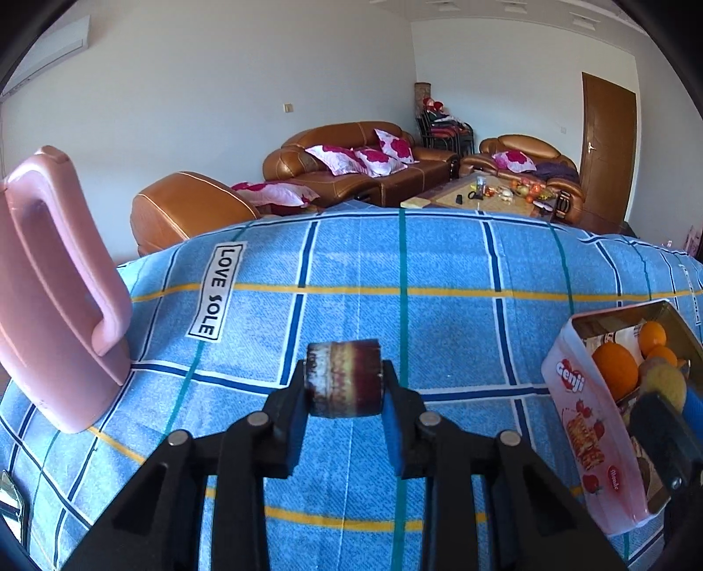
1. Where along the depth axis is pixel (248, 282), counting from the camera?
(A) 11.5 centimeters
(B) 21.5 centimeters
B
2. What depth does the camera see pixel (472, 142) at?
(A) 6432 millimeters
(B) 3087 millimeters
B
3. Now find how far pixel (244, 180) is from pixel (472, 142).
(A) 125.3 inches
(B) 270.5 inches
A
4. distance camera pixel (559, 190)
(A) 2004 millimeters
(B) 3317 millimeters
A
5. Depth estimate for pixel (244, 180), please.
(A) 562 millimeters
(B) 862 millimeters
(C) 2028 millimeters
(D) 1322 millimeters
C
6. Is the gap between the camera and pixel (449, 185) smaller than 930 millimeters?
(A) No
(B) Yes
A
